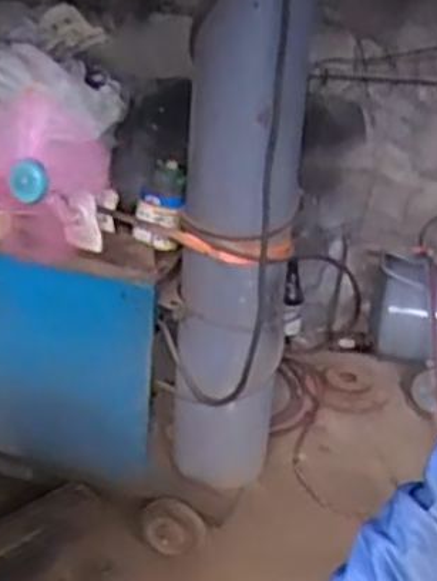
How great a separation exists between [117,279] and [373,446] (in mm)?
1003

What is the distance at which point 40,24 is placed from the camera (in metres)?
2.182

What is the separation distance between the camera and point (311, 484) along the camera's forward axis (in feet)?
7.645

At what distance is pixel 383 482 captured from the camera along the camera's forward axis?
2375 millimetres

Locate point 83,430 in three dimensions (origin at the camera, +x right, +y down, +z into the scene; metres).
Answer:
(-0.311, 0.322, 2.115)

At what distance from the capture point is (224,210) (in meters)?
1.661

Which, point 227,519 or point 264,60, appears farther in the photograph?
point 227,519

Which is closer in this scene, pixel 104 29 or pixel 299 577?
pixel 299 577

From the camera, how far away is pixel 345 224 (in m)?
2.742

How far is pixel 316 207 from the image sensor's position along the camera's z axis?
2.709 metres

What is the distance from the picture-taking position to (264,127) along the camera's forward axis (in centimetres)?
164.3

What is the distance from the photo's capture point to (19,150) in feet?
6.598

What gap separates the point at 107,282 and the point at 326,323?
1.193 metres

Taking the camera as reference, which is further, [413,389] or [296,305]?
[296,305]

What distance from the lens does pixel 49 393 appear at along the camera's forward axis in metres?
2.060

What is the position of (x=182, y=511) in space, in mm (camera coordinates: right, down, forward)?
(-78, 486, 2016)

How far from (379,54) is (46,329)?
114.7 centimetres

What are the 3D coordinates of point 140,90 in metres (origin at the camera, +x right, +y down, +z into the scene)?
(-0.207, -0.530, 2.415)

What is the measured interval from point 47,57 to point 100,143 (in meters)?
0.270

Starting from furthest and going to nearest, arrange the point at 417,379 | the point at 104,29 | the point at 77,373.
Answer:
the point at 417,379 → the point at 104,29 → the point at 77,373

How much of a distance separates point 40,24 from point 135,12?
27.6cm

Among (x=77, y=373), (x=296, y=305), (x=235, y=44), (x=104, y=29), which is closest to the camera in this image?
(x=235, y=44)

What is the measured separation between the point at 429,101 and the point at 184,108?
0.694m
